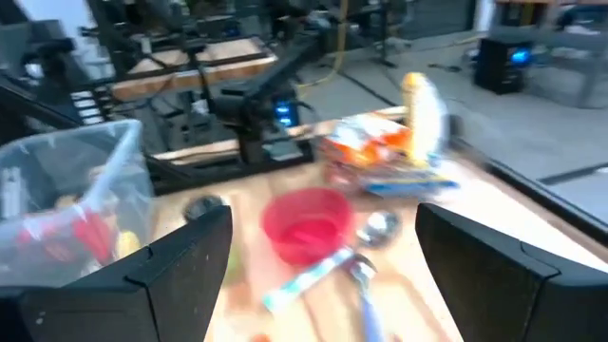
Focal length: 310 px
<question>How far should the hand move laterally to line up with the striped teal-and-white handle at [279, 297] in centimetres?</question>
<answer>left: 3.6 cm</answer>
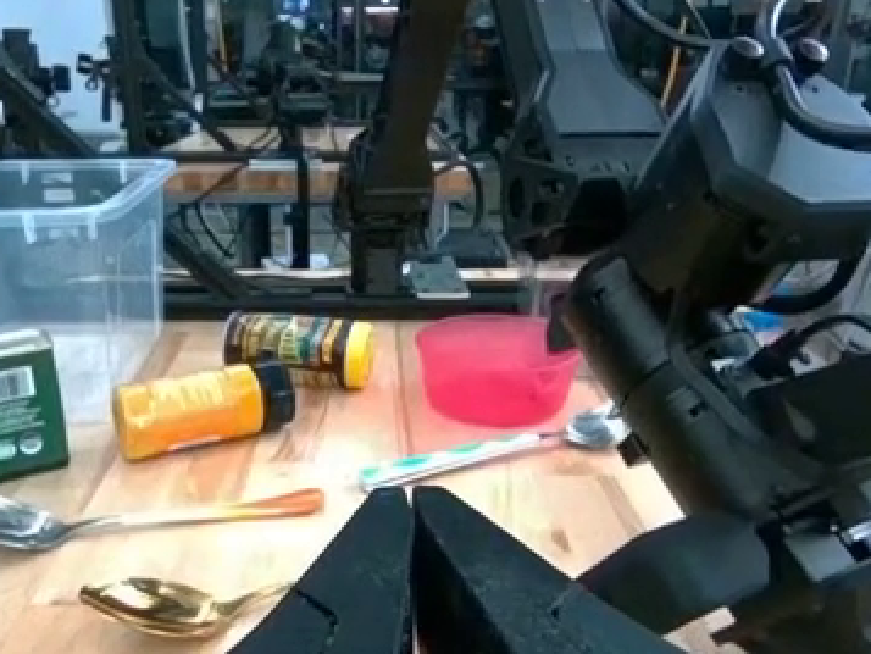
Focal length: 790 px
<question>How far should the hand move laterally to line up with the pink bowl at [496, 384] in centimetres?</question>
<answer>right: 8.2 cm</answer>
